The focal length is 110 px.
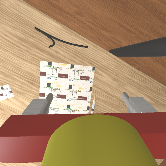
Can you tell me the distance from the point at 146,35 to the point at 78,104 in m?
1.262

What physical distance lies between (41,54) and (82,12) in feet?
3.255

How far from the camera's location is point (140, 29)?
4.028 feet

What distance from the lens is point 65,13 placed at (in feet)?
3.756

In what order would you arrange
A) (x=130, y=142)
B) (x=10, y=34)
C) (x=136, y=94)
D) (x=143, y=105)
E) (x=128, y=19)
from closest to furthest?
(x=130, y=142) → (x=143, y=105) → (x=10, y=34) → (x=136, y=94) → (x=128, y=19)

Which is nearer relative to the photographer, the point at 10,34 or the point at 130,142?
the point at 130,142

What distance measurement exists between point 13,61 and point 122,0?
1281 millimetres

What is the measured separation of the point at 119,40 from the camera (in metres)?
1.241

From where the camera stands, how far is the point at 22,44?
1.292 ft

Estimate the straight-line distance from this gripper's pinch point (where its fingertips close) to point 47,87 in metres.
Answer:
0.306

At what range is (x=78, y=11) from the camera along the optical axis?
114.7 centimetres

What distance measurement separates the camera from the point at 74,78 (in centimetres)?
43.4

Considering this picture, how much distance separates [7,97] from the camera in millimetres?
434

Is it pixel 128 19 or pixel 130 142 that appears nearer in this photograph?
pixel 130 142

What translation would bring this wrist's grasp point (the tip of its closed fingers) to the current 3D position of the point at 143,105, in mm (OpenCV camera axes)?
(61, 7, -44)

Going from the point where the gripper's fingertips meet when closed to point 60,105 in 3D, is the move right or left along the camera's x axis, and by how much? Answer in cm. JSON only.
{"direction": "left", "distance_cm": 9.9}

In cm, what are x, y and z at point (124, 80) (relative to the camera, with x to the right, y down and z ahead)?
(17.1, -1.2, 44.9)

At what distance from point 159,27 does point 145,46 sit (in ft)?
3.106

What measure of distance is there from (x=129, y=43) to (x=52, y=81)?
1.144 metres

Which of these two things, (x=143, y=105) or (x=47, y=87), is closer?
(x=143, y=105)

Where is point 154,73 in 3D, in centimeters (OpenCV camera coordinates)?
(89.6, -12.4, 135.6)

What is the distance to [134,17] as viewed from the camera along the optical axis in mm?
1196

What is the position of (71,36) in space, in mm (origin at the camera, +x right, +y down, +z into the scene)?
(-43, -171, 398)

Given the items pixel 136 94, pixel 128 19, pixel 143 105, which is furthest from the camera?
pixel 128 19

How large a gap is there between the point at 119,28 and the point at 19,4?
3.621ft

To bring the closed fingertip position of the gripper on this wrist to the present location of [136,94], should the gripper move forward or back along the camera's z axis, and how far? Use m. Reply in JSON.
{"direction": "forward", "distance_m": 0.300}

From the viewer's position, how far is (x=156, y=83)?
1.514 ft
